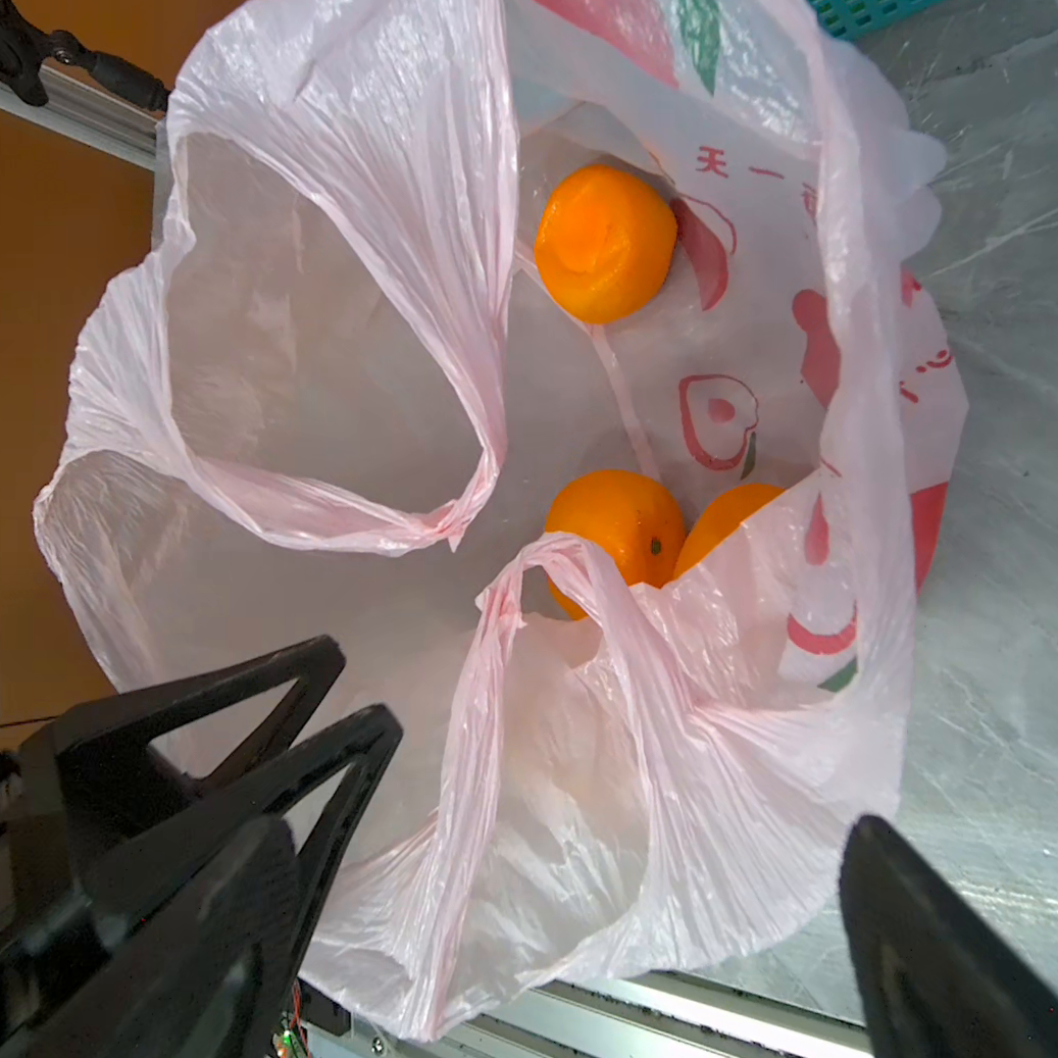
The pink bag — depth?
A) 19 cm
B) 28 cm
C) 40 cm
=> A)
Could a parallel gripper set to 10 cm close around the fruit @ <605, 242>?
A) Yes
B) No
=> A)
Say how far the fruit @ <605, 242> is from the pink bag @ <639, 765>.
A) 36 cm
B) 55 cm
C) 24 cm
D) 85 cm
=> C)
Give me the range from the camera to the fruit @ <605, 242>.
A) 18 cm
B) 64 cm
C) 34 cm
D) 10 cm
=> C)
